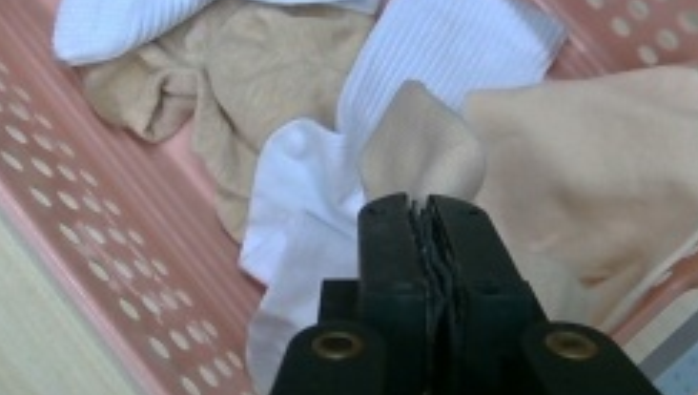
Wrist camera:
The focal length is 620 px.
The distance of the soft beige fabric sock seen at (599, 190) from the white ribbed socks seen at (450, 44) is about 8 cm.
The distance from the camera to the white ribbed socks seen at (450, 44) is 25 cm.
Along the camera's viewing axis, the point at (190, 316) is 22 cm out.
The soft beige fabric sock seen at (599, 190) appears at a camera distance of 21 cm.
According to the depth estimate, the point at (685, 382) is 16 cm from the camera.
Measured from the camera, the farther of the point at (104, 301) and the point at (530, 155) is the point at (530, 155).
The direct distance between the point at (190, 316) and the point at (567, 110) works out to 15 cm.
